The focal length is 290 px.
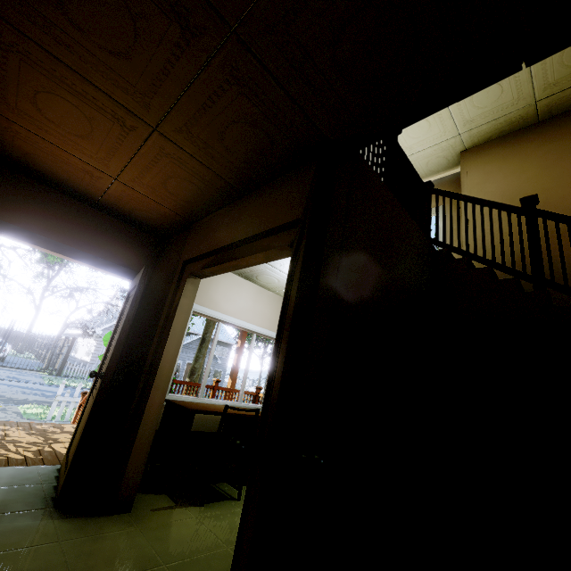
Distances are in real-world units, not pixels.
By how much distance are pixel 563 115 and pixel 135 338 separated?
6.84 metres

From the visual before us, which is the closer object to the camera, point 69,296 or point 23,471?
point 23,471

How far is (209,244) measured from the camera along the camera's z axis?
111 inches

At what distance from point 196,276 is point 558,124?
5.70 m

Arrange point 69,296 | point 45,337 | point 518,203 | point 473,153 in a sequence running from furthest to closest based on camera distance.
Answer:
point 45,337, point 69,296, point 473,153, point 518,203

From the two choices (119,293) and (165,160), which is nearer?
(165,160)

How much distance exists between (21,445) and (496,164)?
25.6 ft

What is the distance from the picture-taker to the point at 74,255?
3.24 m

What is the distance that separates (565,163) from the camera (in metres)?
4.05

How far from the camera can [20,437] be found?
364 cm

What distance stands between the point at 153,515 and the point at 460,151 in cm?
681

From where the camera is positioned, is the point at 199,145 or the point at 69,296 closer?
the point at 199,145

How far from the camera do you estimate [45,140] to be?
246 centimetres

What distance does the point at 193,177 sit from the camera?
2.58 metres

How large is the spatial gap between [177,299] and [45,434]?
3115 mm

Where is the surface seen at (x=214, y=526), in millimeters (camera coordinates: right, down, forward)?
(-600, 2041, 2414)

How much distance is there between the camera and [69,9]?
1467mm

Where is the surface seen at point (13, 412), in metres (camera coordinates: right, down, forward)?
(-7.94, 3.72, 8.34)

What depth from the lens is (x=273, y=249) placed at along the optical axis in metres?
2.07

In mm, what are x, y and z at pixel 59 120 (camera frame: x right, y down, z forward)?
(-1755, -1277, 2215)

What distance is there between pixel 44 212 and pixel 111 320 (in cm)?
2525

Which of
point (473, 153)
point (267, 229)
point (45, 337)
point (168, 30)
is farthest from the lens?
point (45, 337)

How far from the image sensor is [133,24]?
148cm
